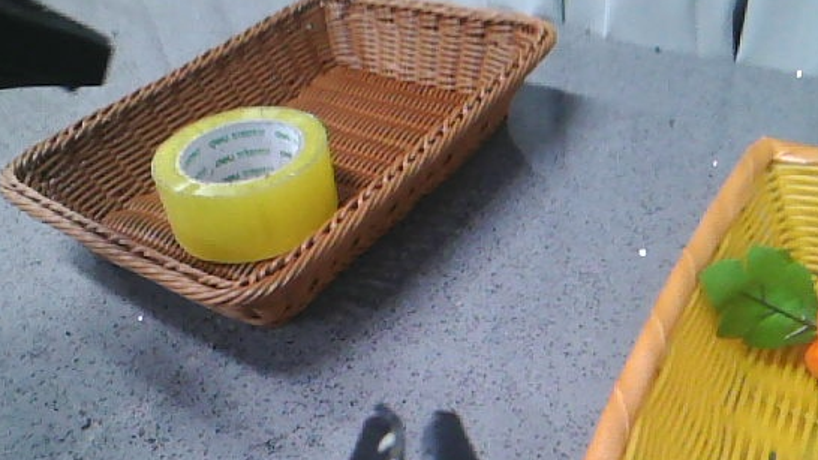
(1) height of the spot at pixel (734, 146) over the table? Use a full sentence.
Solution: The spot at pixel (734, 146) is 0.0 cm above the table.
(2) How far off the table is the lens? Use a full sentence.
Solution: The camera is 29.6 cm above the table.
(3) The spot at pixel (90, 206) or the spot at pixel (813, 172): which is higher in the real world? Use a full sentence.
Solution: Of the spot at pixel (90, 206) and the spot at pixel (813, 172), the spot at pixel (813, 172) is higher.
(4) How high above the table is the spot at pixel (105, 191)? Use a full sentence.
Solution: Relative to the table, the height of the spot at pixel (105, 191) is 2.6 cm.
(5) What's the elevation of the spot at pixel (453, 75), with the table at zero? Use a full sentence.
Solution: The spot at pixel (453, 75) is 2.3 cm above the table.
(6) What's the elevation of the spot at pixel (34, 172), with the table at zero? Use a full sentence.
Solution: Measured up from the table, the spot at pixel (34, 172) is at 6.0 cm.
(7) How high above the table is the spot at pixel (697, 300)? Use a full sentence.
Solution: The spot at pixel (697, 300) is 5.9 cm above the table.
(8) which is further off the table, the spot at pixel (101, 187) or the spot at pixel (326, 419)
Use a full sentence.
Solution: The one that's higher is the spot at pixel (101, 187).
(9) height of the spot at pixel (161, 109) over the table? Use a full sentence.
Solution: The spot at pixel (161, 109) is 5.3 cm above the table.
